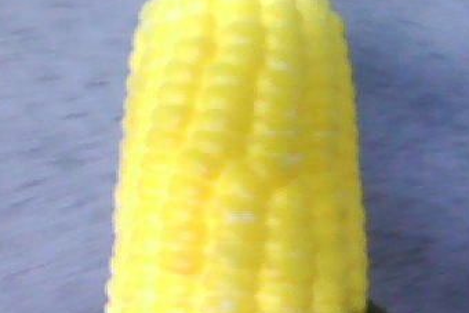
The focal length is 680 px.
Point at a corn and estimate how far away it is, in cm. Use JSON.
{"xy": [236, 305], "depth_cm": 9.9}
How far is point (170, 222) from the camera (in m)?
0.103
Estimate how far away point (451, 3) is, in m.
0.232
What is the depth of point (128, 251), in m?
0.107
